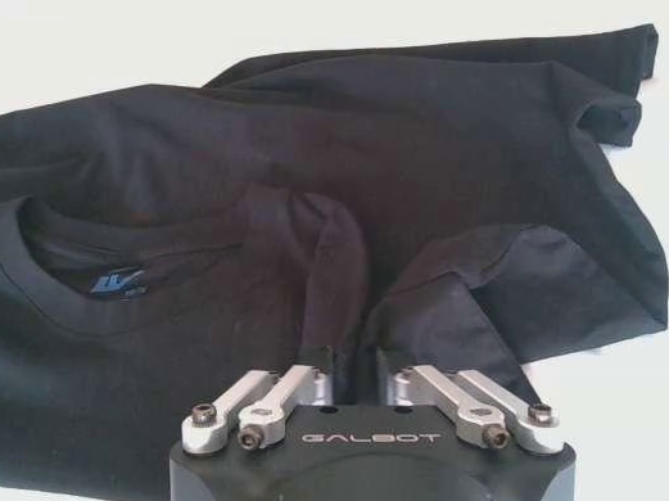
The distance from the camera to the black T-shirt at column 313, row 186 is 32.1 cm.
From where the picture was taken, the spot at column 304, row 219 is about 30.9 cm away.
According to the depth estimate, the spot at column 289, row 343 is 26.8 cm from the camera.
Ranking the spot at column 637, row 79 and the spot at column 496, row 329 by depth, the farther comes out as the spot at column 637, row 79.
